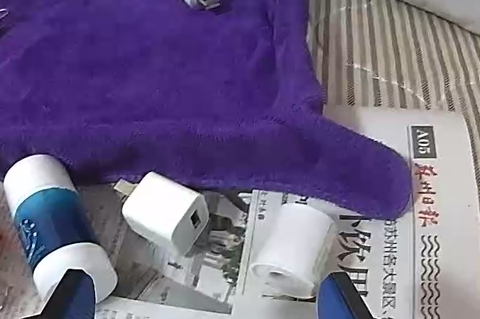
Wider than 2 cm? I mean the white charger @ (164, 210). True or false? true
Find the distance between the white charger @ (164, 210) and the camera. 19.0 cm
